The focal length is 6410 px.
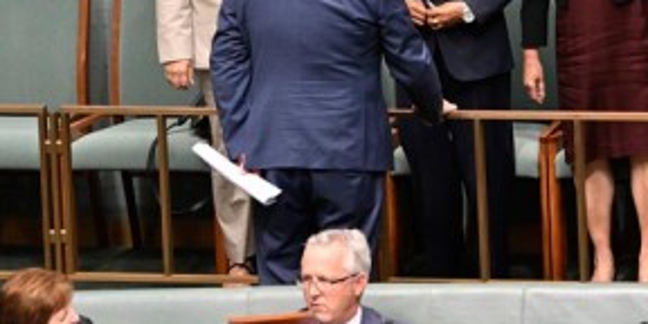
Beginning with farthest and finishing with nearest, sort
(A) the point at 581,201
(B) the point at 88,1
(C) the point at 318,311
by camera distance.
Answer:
1. (B) the point at 88,1
2. (A) the point at 581,201
3. (C) the point at 318,311

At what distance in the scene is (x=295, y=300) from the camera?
617 inches

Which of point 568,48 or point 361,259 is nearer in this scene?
point 361,259

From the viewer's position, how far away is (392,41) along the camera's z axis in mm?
17076

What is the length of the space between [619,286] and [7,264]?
5723 millimetres

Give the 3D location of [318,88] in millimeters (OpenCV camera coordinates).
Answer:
(-15, -195, 17110)

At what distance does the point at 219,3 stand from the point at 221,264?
0.86 meters

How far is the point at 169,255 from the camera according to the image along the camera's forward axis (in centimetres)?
1885

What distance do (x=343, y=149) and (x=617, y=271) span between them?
255 cm

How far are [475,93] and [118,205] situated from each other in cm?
303

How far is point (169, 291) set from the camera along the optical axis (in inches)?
625

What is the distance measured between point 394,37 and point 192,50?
97.8 inches

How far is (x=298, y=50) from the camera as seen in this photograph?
17095 millimetres

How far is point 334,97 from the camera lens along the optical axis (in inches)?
674

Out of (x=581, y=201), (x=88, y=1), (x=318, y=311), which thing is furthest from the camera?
(x=88, y=1)

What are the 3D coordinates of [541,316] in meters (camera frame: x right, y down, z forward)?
(0.53, 0.37, 15.50)

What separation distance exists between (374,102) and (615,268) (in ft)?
7.54

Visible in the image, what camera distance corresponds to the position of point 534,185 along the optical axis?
68.0 feet

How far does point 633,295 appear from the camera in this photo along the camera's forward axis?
15.4 m

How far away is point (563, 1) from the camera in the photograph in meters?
18.6

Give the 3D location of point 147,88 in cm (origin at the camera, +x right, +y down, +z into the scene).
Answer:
(-58, -24, 2121)

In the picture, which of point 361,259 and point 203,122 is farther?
point 203,122

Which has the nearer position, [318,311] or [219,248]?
[318,311]
